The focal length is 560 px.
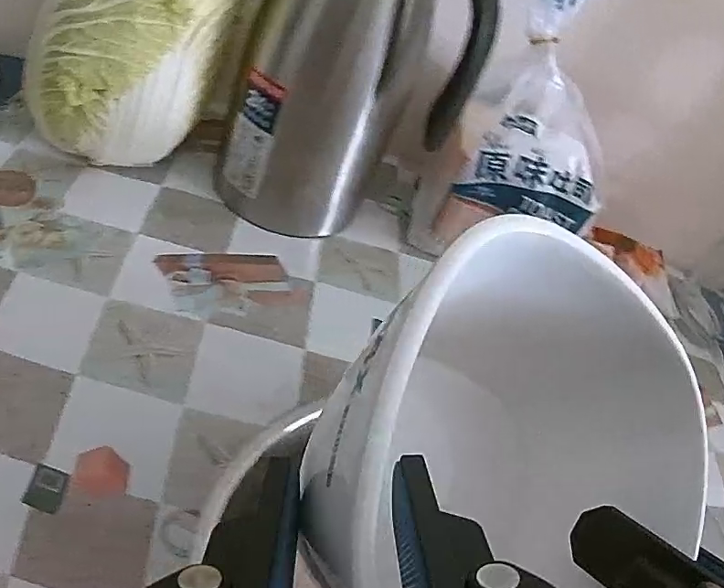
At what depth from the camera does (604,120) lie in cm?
51.8

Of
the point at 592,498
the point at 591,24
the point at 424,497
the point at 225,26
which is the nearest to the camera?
the point at 424,497

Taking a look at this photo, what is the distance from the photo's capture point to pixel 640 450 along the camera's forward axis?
14.3 centimetres

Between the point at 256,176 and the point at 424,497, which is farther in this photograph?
the point at 256,176

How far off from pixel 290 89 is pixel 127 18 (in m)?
0.117

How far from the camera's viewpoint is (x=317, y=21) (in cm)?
32.5

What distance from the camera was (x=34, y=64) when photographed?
319 mm

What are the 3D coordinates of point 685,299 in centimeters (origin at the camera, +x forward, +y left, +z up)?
(56.6, -37.0, -0.1)

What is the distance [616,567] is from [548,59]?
15.00 inches

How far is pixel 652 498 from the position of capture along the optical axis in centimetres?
13.7

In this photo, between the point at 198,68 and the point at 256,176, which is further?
the point at 256,176

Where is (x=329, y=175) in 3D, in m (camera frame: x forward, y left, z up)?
(0.401, 0.023, 0.086)

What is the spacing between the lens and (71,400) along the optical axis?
0.910ft

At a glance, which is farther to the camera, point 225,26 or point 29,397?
point 225,26

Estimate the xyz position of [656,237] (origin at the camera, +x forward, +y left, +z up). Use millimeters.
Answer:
(618, -361, 74)

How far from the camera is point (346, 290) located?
40.9 centimetres

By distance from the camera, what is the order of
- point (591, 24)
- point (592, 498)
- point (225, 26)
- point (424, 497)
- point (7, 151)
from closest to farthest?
point (424, 497), point (592, 498), point (225, 26), point (7, 151), point (591, 24)

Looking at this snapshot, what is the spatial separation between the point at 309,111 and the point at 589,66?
29.7 cm

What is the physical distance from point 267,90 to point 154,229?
12.7 centimetres

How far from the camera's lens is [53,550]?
0.222 meters

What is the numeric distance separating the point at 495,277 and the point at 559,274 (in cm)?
1.7

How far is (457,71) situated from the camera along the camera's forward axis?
31.5 centimetres

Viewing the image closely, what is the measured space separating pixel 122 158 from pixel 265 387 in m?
0.206
